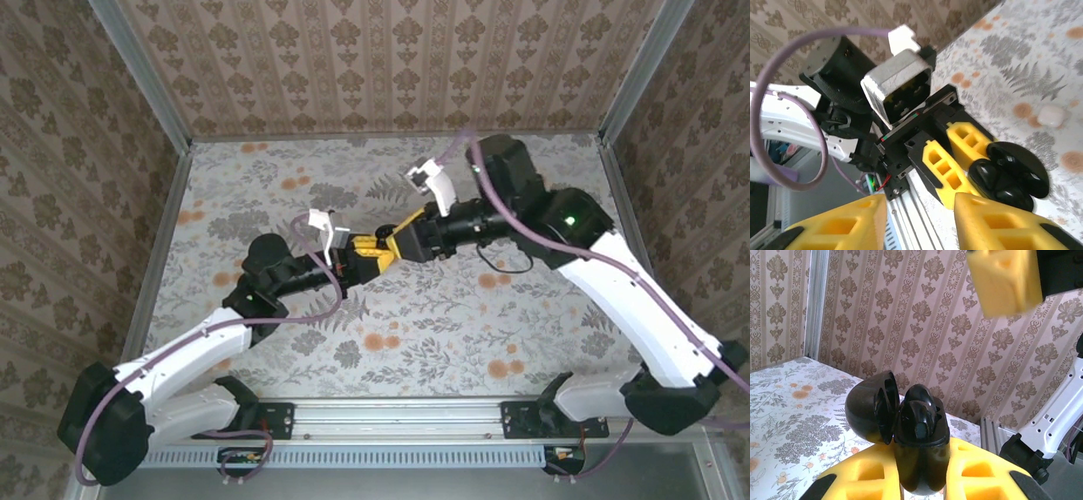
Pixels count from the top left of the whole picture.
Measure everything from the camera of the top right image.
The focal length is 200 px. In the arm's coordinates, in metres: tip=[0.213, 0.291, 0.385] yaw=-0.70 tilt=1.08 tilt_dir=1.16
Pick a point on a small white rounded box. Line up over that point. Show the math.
Small white rounded box: at (1052, 115)
Going straight down, the gripper lands at: (1014, 238)
Error right in the image ≈ 0.129 m
Error up in the image ≈ 0.216 m
Image right, in the arm's axes = (cos(yaw), sin(yaw)) = (cos(-0.70), sin(-0.70)) = (0.765, -0.644)
Image up, in the arm's axes = (-sin(yaw), cos(yaw)) = (0.644, 0.765)
Move = error right × image right + error up × image up = 0.129 × (0.765, -0.644) + 0.216 × (0.644, 0.765) = (0.238, 0.082) m
Goal = tip + move = (0.213, 0.291) + (0.238, 0.082) = (0.451, 0.373) m
Distance to move = √(0.238² + 0.082²) = 0.252 m
Lined up to begin with (within 0.02 m)? 0.252 ≥ 0.02, so no
